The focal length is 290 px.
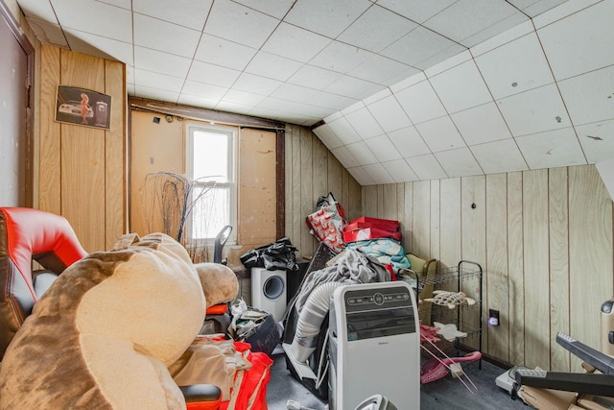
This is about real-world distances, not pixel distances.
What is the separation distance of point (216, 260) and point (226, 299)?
4.31 ft

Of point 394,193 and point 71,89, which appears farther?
point 394,193

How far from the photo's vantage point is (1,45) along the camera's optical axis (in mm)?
1266

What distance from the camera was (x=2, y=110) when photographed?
1.31 meters

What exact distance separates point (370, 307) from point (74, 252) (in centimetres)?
135

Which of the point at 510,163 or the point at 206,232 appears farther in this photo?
the point at 206,232

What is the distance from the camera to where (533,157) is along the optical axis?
2105 mm

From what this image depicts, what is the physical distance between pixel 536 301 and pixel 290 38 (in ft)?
8.24

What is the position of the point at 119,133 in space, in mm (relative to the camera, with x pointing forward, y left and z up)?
(1980, 1273, 482)

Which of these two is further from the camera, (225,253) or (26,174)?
(225,253)

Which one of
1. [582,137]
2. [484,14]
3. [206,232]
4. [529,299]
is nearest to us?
[484,14]

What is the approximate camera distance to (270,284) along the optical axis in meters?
2.95

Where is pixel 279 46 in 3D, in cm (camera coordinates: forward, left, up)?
(180, 17, 98)

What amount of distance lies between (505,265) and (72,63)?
3405 millimetres

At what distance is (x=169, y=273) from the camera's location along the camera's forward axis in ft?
2.49

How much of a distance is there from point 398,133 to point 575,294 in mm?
1738

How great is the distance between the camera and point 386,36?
1.67 meters

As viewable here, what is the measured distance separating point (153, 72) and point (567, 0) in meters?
2.49

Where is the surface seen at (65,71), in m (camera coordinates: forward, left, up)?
(1.83, 1.51, 0.84)

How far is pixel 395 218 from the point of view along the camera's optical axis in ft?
10.7

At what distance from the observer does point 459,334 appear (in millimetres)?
2211

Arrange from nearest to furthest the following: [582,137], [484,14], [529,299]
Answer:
1. [484,14]
2. [582,137]
3. [529,299]

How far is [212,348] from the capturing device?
95 cm
